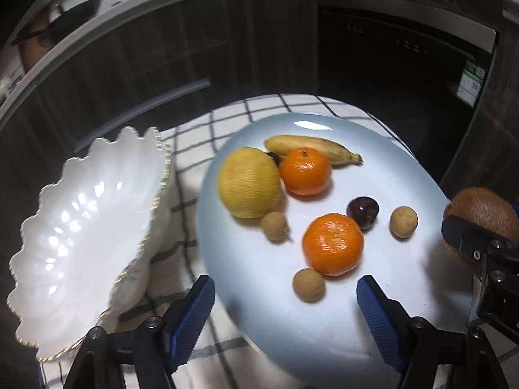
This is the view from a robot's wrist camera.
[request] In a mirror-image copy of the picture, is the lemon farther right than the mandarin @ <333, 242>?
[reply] Yes
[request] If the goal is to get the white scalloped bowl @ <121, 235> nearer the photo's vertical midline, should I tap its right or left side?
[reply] Left
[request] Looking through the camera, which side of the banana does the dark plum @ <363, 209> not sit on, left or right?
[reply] Left
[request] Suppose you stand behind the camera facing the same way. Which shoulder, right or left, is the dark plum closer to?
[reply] Right
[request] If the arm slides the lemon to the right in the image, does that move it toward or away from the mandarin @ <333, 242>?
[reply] Toward
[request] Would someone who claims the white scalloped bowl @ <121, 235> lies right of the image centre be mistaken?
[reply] Yes
